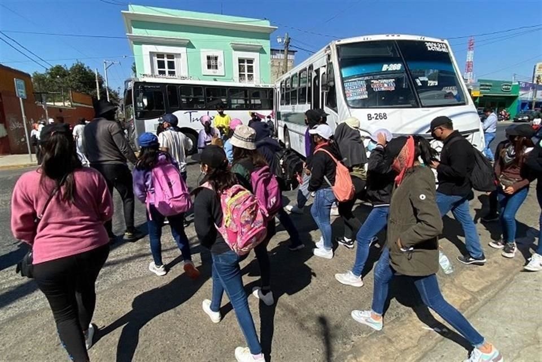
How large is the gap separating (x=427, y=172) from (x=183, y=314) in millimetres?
2328

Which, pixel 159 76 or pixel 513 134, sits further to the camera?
pixel 159 76

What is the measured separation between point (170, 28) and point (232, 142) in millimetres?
21993

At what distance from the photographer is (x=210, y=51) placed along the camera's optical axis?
22.1 meters

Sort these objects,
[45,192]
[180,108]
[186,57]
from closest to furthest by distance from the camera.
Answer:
1. [45,192]
2. [180,108]
3. [186,57]

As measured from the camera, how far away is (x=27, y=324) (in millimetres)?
2639

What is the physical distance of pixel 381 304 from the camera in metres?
2.53

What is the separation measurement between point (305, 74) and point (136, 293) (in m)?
6.76

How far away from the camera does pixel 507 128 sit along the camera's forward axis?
3809mm

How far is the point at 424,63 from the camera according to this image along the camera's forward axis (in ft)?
19.1

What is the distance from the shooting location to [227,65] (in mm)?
22672

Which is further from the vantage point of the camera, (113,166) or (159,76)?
(159,76)

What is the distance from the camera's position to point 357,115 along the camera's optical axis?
5.36m

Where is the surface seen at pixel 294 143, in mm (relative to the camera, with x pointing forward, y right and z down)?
(9242, 705, -1130)

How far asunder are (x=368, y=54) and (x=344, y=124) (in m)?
2.43

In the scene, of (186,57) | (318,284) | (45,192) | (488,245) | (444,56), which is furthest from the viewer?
(186,57)

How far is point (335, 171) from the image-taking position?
3410mm

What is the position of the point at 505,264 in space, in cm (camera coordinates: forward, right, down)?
(359, 274, 97)

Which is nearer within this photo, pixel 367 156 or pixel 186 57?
pixel 367 156

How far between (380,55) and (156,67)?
18.9 metres

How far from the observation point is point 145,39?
20156 millimetres

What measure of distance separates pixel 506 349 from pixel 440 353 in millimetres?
519

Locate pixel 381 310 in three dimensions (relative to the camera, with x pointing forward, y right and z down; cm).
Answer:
(255, 92, 108)
